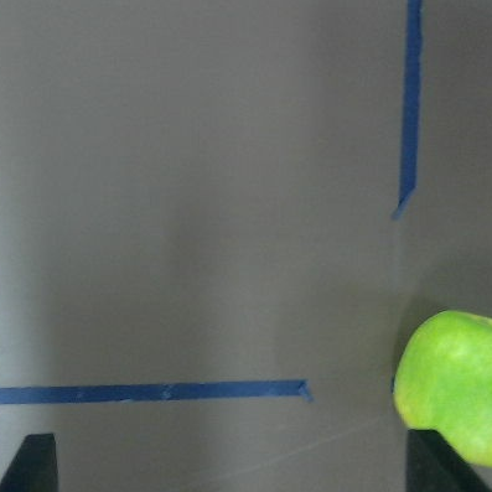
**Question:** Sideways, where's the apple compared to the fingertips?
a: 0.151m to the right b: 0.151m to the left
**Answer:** a

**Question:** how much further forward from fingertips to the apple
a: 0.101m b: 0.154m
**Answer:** b

